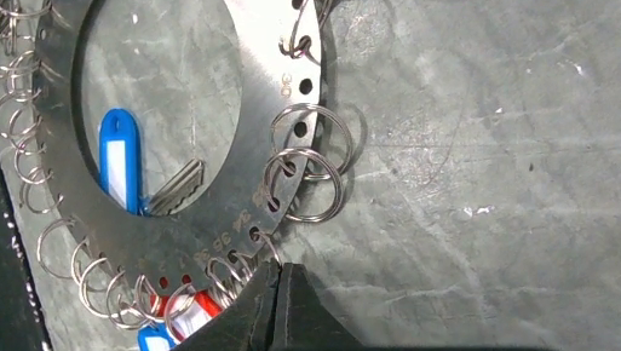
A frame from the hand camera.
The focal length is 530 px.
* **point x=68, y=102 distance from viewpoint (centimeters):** 20.6
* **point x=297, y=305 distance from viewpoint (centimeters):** 10.5
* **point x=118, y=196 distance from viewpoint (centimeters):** 19.4
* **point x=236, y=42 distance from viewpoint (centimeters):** 16.1
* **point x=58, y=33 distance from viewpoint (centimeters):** 20.7
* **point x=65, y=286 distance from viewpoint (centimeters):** 22.5
